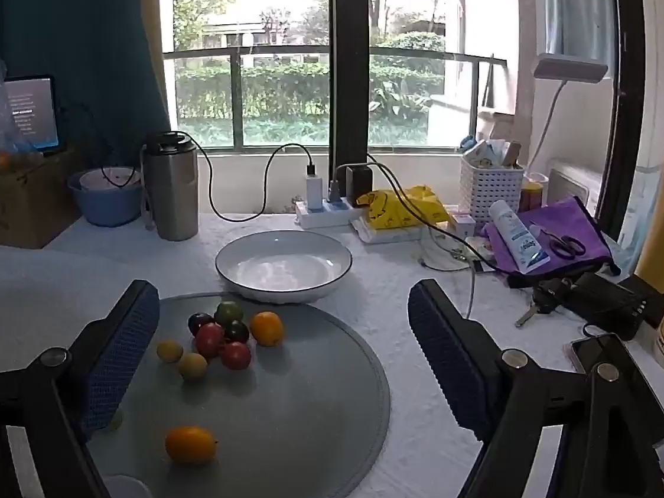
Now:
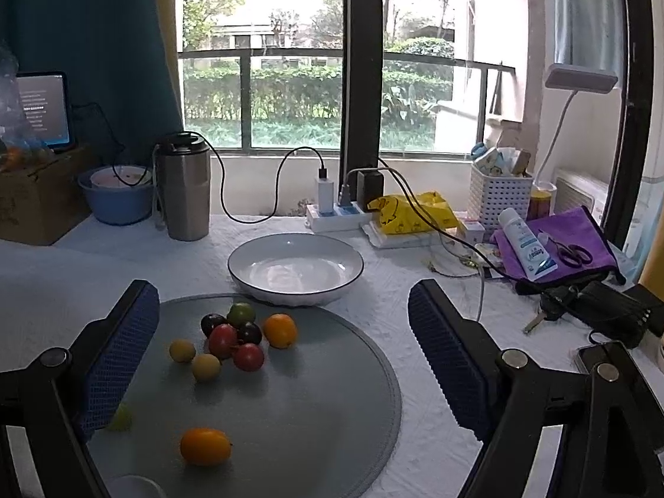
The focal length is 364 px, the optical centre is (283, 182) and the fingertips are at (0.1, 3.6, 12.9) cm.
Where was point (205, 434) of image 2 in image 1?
[190, 432]
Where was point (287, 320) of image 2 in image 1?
[273, 318]
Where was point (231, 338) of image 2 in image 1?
[218, 337]
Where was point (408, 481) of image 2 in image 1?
[397, 479]
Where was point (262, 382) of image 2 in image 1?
[250, 380]
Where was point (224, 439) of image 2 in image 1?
[209, 436]
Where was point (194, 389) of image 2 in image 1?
[181, 388]
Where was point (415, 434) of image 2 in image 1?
[404, 432]
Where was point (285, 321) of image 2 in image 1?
[271, 319]
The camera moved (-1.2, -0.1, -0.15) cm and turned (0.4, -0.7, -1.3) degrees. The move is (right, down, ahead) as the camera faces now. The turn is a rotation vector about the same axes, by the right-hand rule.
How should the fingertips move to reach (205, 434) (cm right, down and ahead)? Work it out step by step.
Match in image 1: (190, 432)
Lens distortion: too large to triangulate
Estimated depth ≈ 20.8 cm
Right of the camera ≈ -5.5 cm
Down from the camera ≈ 17.9 cm
Offset = (right, down, depth) − fingertips = (-5.5, 17.9, 20.8) − (0.1, 3.6, 12.9) = (-5.6, 14.3, 7.9) cm
Would closing now pinch that exact spot? no
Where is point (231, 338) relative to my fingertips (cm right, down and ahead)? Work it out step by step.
Match in image 1: (218, 337)
Lens distortion: too large to triangulate
Estimated depth ≈ 32.5 cm
Right of the camera ≈ -5.0 cm
Down from the camera ≈ 15.1 cm
Offset = (right, down, depth) − fingertips = (-5.0, 15.1, 32.5) − (0.1, 3.6, 12.9) = (-5.1, 11.5, 19.6) cm
Would closing now pinch that exact spot? no
